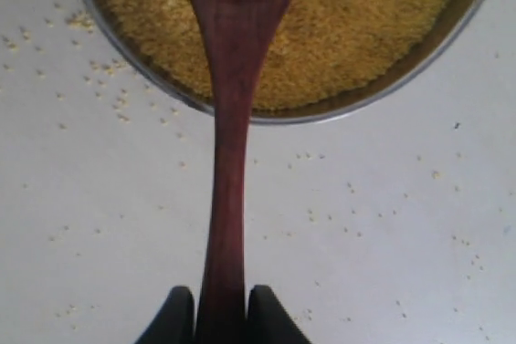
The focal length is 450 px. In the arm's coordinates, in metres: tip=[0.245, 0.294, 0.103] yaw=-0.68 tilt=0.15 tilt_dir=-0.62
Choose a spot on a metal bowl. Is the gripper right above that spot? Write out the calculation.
Metal bowl: at (457, 14)
Where the gripper would land: (220, 319)
Error right in the picture ≈ 0.084 m
Error up in the picture ≈ 0.079 m
Picture right, in the arm's axes = (cos(yaw), sin(yaw)) = (cos(-0.68), sin(-0.68)) = (0.778, -0.629)
Picture up, in the arm's axes = (-sin(yaw), cos(yaw)) = (0.629, 0.778)
Move = error right × picture right + error up × picture up = 0.084 × (0.778, -0.629) + 0.079 × (0.629, 0.778) = (0.115, 0.009) m
New position = tip + move = (0.245, 0.294) + (0.115, 0.009) = (0.360, 0.303) m
Length of the move = √(0.115² + 0.009²) = 0.115 m
Lined up (within 0.02 m)? 0.115 ≥ 0.02, so no
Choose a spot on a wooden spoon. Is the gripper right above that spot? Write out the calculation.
Wooden spoon: at (237, 27)
Where the gripper would land: (220, 319)
Error right in the picture ≈ 0.003 m
Error up in the picture ≈ 0.072 m
Picture right, in the arm's axes = (cos(yaw), sin(yaw)) = (cos(-0.68), sin(-0.68)) = (0.778, -0.629)
Picture up, in the arm's axes = (-sin(yaw), cos(yaw)) = (0.629, 0.778)
Move = error right × picture right + error up × picture up = 0.003 × (0.778, -0.629) + 0.072 × (0.629, 0.778) = (0.048, 0.054) m
New position = tip + move = (0.245, 0.294) + (0.048, 0.054) = (0.293, 0.348) m
Length of the move = √(0.048² + 0.054²) = 0.072 m
Lined up (within 0.02 m)? 0.072 ≥ 0.02, so no
